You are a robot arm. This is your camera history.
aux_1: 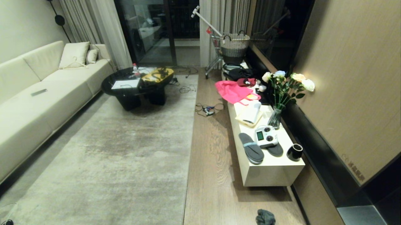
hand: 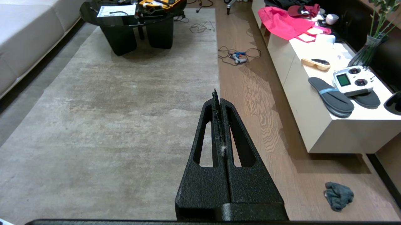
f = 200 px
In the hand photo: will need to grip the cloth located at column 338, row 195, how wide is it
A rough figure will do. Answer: 13 centimetres
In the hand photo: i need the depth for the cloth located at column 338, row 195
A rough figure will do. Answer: 102 centimetres
